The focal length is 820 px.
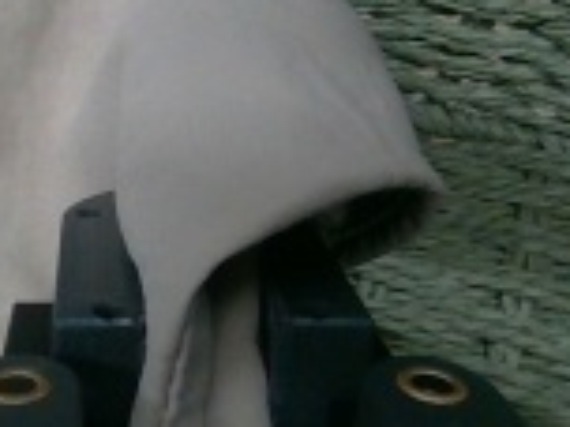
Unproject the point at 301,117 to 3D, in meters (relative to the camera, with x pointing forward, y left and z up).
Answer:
(0.089, -0.001, 0.010)

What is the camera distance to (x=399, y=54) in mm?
171

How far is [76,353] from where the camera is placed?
0.075 metres

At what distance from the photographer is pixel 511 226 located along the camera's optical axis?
0.577 ft

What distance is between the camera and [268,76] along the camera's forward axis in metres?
0.091

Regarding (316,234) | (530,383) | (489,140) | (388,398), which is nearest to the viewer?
(388,398)

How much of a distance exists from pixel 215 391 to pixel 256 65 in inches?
1.40

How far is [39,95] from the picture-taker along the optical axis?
0.116 meters

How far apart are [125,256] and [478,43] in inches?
3.89

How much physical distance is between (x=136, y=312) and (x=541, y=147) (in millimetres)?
126

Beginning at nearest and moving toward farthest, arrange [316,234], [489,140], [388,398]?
[388,398], [316,234], [489,140]

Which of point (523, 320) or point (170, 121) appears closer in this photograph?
point (170, 121)

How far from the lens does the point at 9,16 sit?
11.1cm

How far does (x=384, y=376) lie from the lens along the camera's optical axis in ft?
0.251

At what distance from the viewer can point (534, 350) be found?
6.51 inches

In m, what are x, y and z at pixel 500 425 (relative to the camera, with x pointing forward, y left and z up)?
(0.072, -0.017, -0.017)

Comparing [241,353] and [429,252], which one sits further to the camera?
[429,252]

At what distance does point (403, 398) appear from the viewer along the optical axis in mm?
73

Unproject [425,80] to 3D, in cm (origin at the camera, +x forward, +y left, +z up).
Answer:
(17.5, -2.7, 2.7)

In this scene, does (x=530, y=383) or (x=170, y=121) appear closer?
(x=170, y=121)

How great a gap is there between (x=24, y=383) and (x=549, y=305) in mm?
123

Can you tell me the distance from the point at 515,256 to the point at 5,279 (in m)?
0.102

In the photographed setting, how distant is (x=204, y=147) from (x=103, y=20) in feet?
0.125
